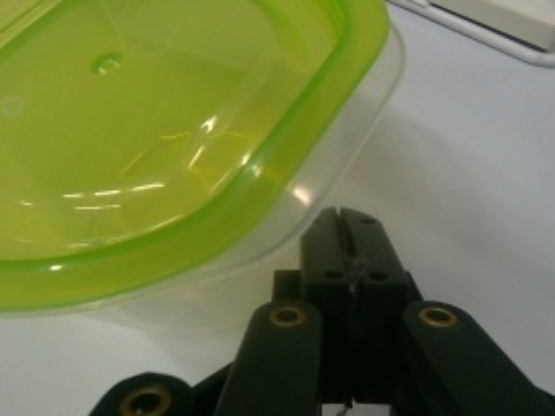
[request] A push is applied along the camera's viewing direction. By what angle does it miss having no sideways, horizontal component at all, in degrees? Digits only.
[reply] 32
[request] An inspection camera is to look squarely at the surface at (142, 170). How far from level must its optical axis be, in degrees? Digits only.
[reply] 87
